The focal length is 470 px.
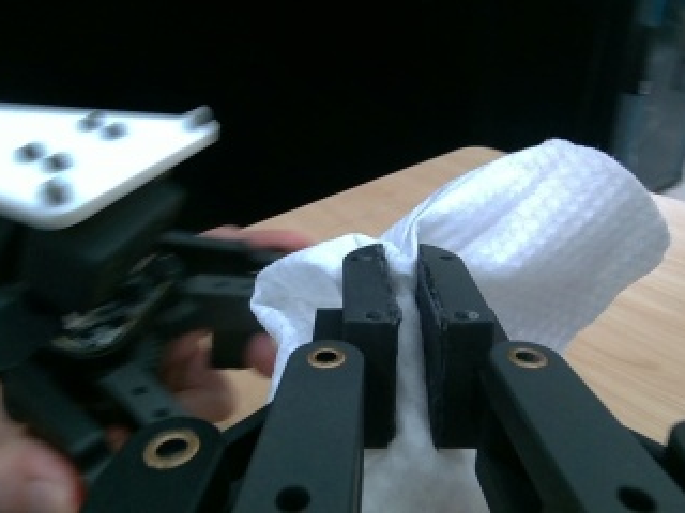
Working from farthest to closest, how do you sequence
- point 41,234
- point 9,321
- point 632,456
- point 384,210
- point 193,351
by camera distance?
point 384,210
point 193,351
point 9,321
point 41,234
point 632,456

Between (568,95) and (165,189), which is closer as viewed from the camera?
(165,189)

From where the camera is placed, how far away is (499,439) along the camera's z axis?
69mm

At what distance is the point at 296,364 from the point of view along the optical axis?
0.068 meters

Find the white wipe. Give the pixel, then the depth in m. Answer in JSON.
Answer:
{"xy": [551, 234], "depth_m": 0.115}

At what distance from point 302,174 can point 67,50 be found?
0.548 m

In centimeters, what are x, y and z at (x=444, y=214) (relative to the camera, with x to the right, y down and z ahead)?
(2.6, -1.1, 12.0)

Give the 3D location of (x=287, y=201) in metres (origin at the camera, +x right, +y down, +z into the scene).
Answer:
(-0.135, -0.137, 1.173)

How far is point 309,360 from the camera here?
2.74 inches

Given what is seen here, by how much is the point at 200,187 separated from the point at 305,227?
594 mm

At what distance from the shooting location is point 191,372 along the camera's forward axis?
203mm

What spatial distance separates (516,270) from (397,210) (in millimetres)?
396

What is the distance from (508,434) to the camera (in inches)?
2.42

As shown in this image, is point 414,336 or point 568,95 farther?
point 568,95

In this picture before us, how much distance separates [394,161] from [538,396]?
1.360 metres

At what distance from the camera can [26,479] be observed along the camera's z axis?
0.415 feet

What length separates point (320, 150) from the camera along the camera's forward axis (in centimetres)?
119.3

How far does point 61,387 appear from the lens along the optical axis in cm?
13.1
